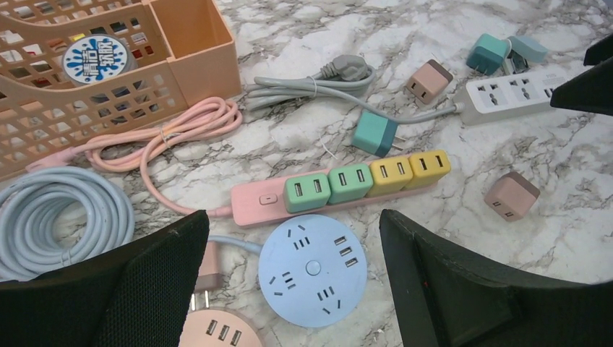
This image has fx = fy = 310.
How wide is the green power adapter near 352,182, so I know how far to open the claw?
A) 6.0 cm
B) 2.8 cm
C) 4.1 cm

C) 4.1 cm

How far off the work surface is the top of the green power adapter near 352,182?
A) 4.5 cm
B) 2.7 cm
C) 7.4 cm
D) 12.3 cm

C) 7.4 cm

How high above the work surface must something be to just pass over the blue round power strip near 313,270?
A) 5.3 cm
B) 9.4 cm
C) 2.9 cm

C) 2.9 cm

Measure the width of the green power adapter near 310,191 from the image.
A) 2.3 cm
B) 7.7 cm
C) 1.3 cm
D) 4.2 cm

D) 4.2 cm

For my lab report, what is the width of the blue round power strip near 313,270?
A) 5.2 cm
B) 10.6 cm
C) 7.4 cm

B) 10.6 cm

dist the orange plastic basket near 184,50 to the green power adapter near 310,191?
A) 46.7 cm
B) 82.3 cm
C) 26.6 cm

C) 26.6 cm

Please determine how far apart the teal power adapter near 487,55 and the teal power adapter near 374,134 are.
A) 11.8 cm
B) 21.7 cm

B) 21.7 cm

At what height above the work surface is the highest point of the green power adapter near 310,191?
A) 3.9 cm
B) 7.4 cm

B) 7.4 cm

